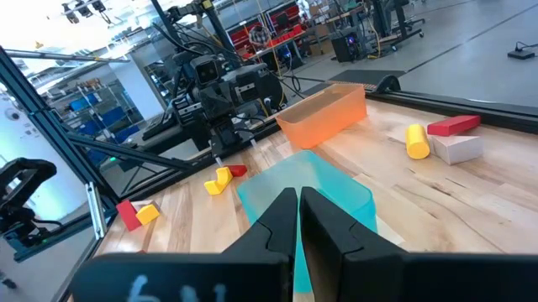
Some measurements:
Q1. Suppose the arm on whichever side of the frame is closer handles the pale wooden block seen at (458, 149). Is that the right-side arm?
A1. Yes.

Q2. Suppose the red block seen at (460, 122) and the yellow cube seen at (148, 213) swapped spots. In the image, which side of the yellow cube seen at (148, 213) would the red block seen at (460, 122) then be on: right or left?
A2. Left.

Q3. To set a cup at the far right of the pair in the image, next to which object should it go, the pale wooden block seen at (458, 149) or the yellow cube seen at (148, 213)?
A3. The pale wooden block.

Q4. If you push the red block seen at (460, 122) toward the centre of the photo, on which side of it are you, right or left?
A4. Right.

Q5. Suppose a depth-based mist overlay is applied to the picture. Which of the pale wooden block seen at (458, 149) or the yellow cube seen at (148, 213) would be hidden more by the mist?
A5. The yellow cube.

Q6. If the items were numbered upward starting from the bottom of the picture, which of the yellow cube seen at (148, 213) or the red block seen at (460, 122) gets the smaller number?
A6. The yellow cube.

